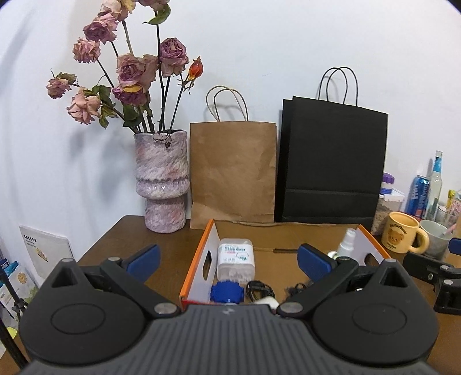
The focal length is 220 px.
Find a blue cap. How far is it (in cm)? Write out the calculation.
Position in the image: (226, 292)
Opposite edges: (210, 291), (244, 292)
Span in the image = √((244 − 210)² + (292 − 291)²) = 34 px
Actual span ≈ 5.1 cm
Distance from the camera = focal length × actual span / span in the image = 220 × 5.1 / 34 = 33.0 cm
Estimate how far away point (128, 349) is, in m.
0.038
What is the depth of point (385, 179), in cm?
44.2
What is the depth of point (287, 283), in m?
0.348
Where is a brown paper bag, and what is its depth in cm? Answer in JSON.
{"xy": [233, 173], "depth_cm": 49.6}
